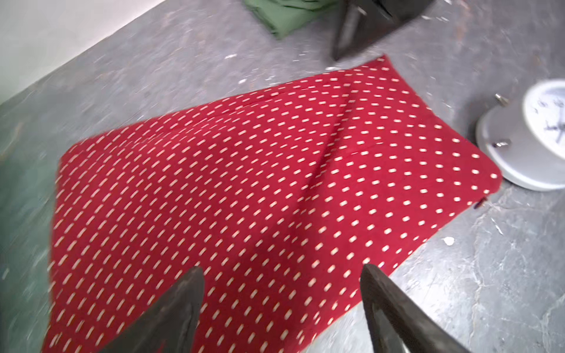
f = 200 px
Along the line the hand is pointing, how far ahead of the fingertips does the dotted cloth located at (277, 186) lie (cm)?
11.0 cm.

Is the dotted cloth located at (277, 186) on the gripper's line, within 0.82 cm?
No.

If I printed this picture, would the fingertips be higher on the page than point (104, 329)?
Yes.

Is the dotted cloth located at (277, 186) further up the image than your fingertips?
Yes.

